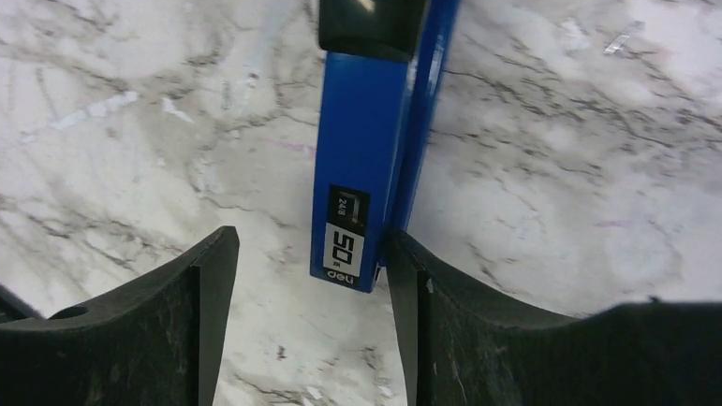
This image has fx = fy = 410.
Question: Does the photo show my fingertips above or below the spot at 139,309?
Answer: In the photo, the fingertips are above the spot at 139,309.

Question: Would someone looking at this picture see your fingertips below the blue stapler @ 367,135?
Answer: Yes.

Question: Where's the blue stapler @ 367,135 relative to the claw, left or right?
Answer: From what I can see, right.

